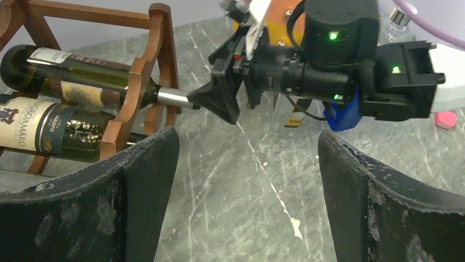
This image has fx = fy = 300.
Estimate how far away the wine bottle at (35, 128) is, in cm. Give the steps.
Real size: about 7.1 cm
Opposite edges: (32, 153), (40, 100)
Size in pixels = sqrt((40 - 32)^2 + (153 - 100)^2) = 54 px
Distance = focal length * real size / size in pixels = 300 * 7.1 / 54 = 39.4 cm
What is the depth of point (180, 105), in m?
0.497
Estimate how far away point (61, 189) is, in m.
0.072
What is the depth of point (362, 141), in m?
0.670
